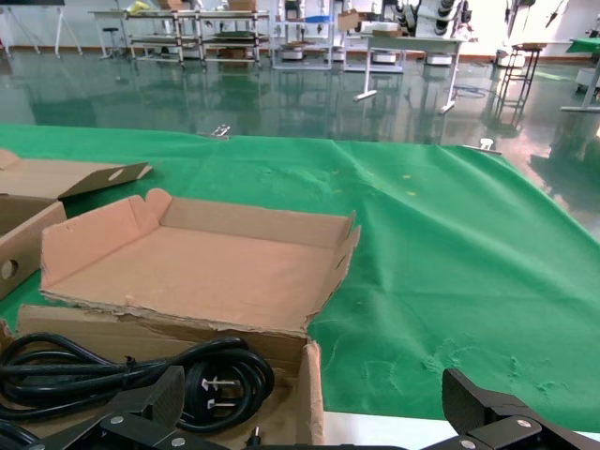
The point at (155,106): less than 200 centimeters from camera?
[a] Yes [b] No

b

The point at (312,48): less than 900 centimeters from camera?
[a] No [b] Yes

b

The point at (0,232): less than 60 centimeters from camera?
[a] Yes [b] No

a

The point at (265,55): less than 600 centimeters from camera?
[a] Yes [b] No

a

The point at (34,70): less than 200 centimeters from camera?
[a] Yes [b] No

b

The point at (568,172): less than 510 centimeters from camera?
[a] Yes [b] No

a

